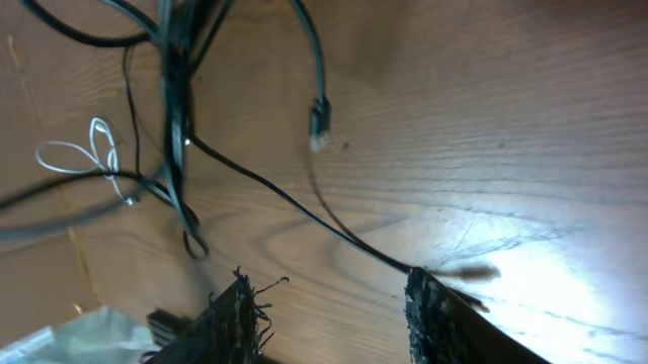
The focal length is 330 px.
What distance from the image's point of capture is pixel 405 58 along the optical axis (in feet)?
0.721

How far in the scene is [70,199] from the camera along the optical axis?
78.0 cm

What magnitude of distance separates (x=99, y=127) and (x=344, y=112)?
499mm

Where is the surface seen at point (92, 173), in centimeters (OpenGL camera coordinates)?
(-44.6, 1.4, -63.7)

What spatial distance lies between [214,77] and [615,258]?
35.4 centimetres

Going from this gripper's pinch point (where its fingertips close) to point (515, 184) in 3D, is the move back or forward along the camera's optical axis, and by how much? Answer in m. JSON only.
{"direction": "forward", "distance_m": 0.105}

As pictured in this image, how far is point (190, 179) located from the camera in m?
0.424

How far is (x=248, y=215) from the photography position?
370mm

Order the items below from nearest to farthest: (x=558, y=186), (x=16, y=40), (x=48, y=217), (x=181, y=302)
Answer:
(x=558, y=186) < (x=181, y=302) < (x=16, y=40) < (x=48, y=217)

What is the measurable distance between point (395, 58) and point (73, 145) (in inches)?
27.91

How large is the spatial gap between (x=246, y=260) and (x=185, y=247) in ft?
0.458

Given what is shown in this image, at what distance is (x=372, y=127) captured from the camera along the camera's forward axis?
24.9cm

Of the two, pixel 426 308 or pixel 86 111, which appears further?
pixel 86 111

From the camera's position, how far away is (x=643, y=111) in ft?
0.518

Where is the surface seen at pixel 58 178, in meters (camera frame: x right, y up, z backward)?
(-0.639, 0.005, -0.791)

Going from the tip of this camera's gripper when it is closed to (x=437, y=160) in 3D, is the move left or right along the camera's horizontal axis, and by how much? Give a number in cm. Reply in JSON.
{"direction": "right", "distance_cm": 8.0}

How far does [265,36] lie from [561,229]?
0.866 ft

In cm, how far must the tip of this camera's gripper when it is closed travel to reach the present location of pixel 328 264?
22.4

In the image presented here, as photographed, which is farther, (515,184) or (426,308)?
(515,184)

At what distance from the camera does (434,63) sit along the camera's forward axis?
0.687 ft

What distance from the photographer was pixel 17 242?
2.432 ft

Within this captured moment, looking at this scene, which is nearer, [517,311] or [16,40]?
[517,311]

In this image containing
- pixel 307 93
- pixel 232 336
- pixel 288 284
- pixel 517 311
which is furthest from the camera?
pixel 288 284

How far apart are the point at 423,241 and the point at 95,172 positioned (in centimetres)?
64.2

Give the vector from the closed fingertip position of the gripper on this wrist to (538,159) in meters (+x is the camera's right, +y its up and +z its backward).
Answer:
(0.126, 0.047, -0.094)

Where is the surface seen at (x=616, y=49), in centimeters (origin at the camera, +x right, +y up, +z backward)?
(14.3, 6.4, -15.8)

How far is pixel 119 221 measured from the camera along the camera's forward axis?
2.028 ft
